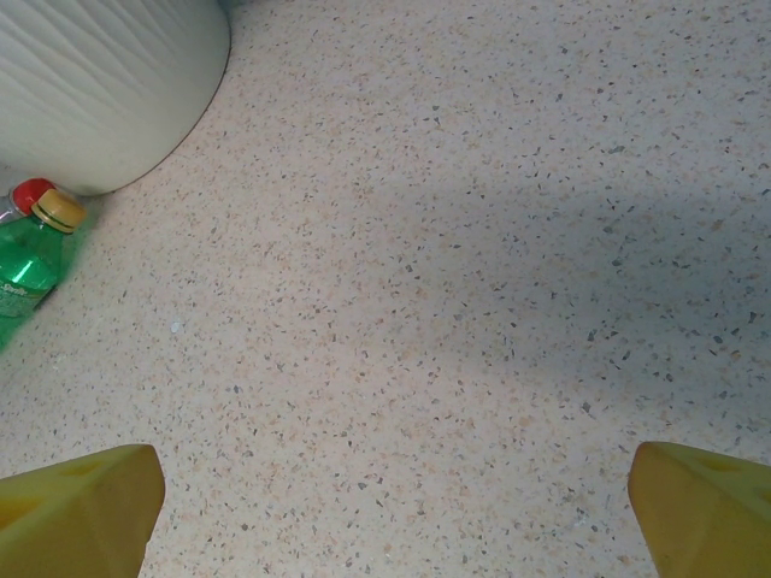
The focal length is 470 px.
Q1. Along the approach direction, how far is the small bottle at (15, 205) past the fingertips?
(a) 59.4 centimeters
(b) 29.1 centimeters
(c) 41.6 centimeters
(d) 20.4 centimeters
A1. b

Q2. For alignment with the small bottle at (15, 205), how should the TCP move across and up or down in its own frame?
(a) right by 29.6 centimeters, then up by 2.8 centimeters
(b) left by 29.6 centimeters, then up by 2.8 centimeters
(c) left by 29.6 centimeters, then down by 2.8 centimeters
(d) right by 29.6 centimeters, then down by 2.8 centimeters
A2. c

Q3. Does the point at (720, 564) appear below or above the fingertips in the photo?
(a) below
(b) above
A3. a

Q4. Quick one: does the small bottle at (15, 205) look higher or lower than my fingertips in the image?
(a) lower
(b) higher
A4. b

